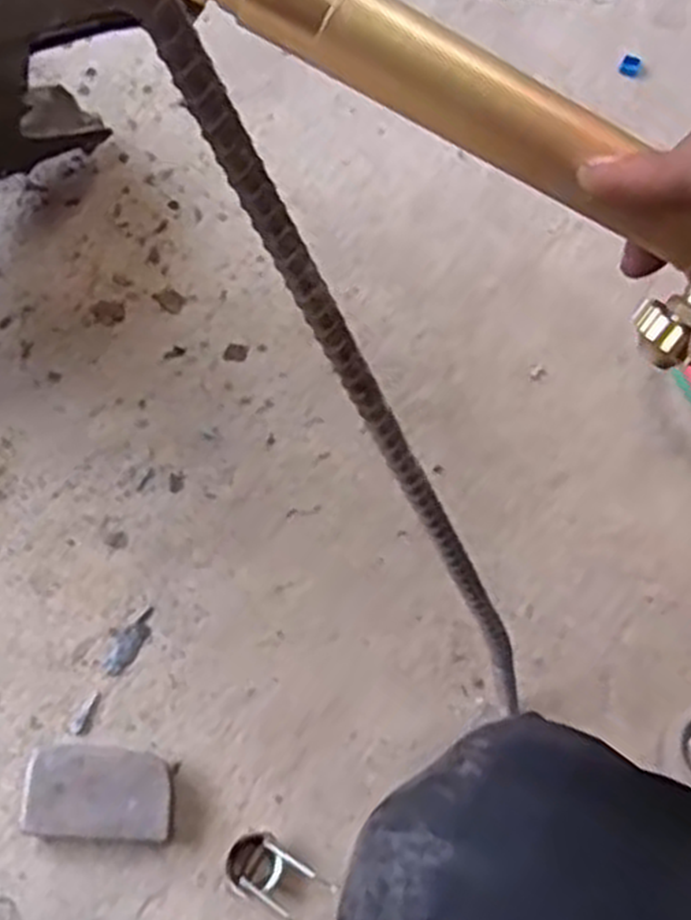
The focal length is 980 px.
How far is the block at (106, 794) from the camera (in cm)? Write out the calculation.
Endpoints: (23, 788), (173, 797)
Physical span ≈ 10.7 cm
Apparent span = √((173 - 23)² + (797 - 788)²) = 150 px
Depth = focal length · physical span / apparent span = 980 · 10.7 / 150 = 69.9 cm
